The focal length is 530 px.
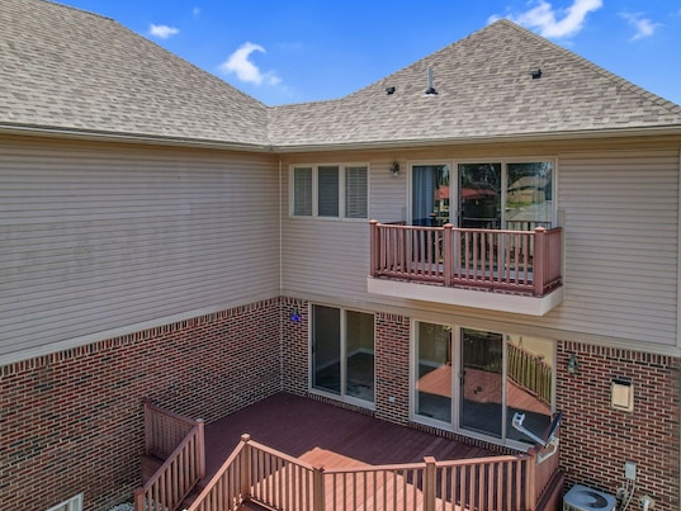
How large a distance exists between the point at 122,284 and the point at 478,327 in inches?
225

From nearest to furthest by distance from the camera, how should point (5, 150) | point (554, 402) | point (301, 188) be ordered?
point (5, 150), point (554, 402), point (301, 188)

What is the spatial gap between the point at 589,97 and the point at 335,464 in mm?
6808

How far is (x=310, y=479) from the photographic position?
7.07 m

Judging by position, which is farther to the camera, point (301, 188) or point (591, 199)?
point (301, 188)

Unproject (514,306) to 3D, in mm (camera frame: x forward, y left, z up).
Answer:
(7486, -2459, -718)

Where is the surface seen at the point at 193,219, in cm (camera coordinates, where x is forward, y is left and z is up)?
(932, 255, 61)

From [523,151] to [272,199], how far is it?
503cm

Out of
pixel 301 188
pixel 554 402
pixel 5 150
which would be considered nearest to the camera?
pixel 5 150

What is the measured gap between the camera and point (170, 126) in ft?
29.2

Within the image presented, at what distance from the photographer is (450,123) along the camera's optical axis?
8.63 metres

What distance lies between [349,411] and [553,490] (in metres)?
4.08

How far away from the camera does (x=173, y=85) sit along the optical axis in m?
10.6

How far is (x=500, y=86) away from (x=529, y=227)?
2631mm

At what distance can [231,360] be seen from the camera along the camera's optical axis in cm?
1024

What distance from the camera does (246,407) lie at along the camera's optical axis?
1057 cm

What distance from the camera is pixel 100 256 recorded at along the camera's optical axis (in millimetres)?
7990

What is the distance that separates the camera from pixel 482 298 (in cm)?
778

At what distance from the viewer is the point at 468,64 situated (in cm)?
1023

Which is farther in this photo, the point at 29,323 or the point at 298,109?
the point at 298,109

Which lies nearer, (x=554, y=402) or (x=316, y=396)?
(x=554, y=402)

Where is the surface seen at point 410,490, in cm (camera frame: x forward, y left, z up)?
(756, -100, -335)

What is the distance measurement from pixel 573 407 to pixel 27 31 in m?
10.8
